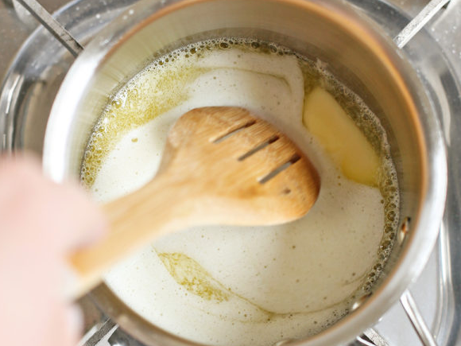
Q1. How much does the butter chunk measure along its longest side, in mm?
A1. ~49mm

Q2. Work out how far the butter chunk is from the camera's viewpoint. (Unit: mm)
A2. ~404mm

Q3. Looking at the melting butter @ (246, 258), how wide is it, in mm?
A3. ~131mm

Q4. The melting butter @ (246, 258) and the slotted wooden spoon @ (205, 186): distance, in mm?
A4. ~53mm

